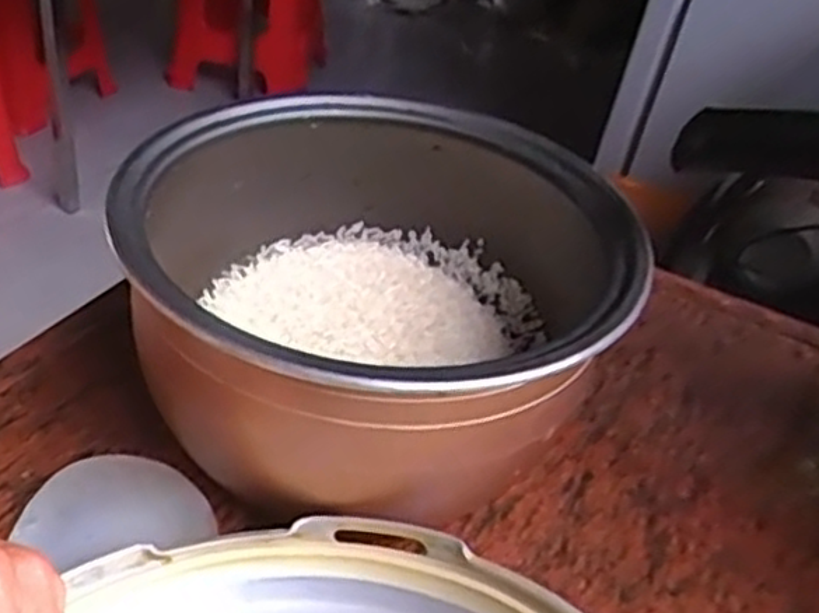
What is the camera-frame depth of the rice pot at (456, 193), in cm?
38.6
